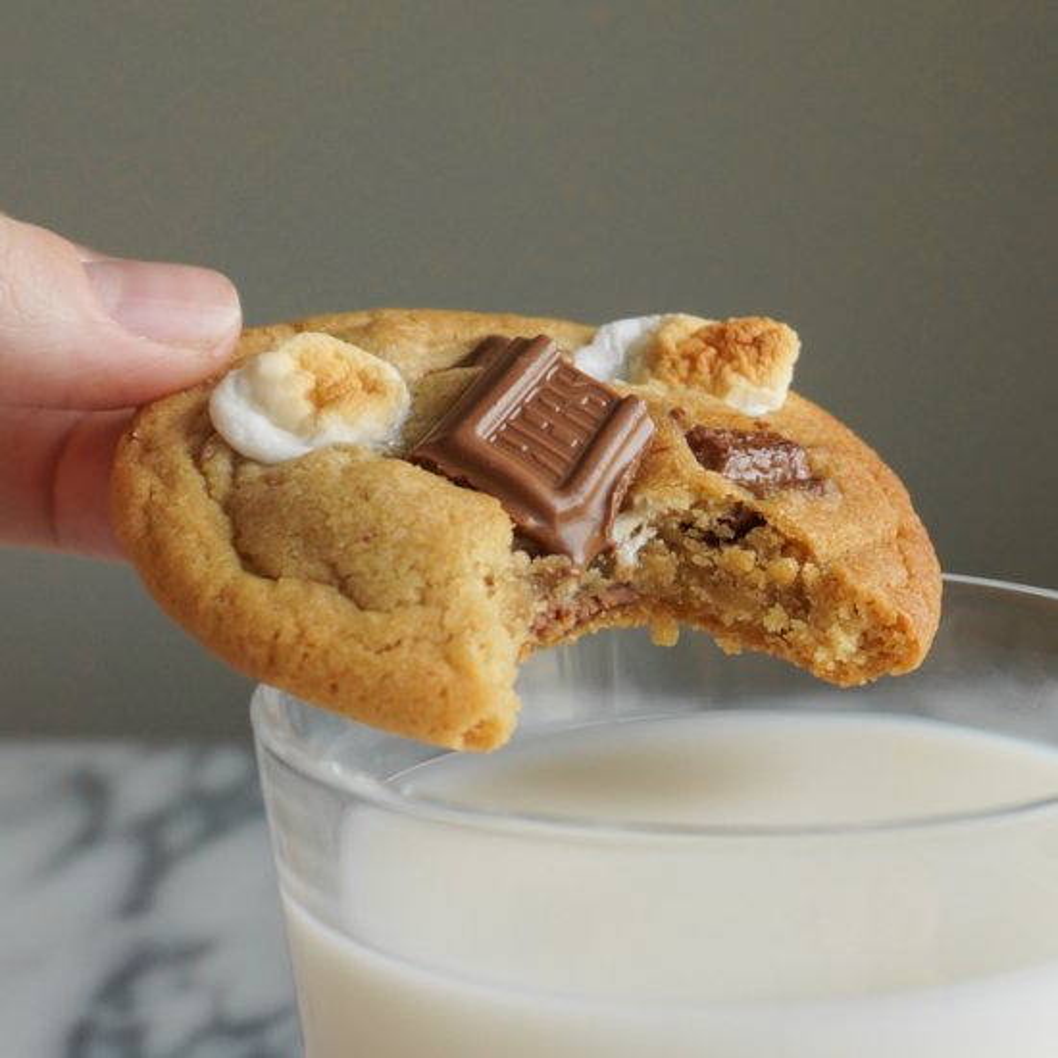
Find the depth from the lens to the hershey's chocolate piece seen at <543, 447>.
25.7 cm
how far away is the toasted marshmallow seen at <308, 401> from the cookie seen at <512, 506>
2.4 cm
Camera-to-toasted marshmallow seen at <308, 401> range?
26.1 cm
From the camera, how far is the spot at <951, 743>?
28.6 cm
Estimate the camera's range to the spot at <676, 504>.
25.8 cm
